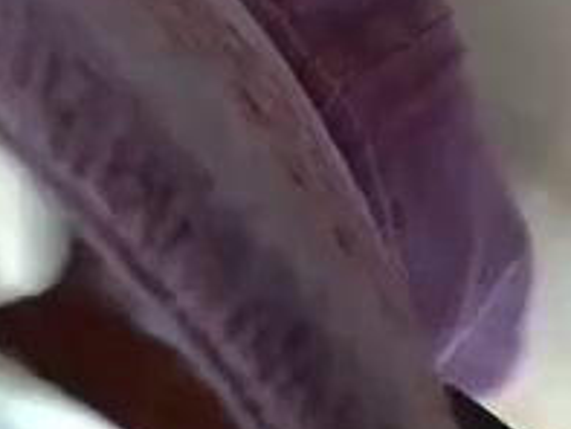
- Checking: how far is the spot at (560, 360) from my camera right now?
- 25.6 centimeters
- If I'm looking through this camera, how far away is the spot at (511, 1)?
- 23.7 centimeters
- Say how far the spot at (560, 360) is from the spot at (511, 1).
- 9.8 centimeters
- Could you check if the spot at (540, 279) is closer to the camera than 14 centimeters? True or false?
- False
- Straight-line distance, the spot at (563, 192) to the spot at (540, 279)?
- 2.5 centimeters
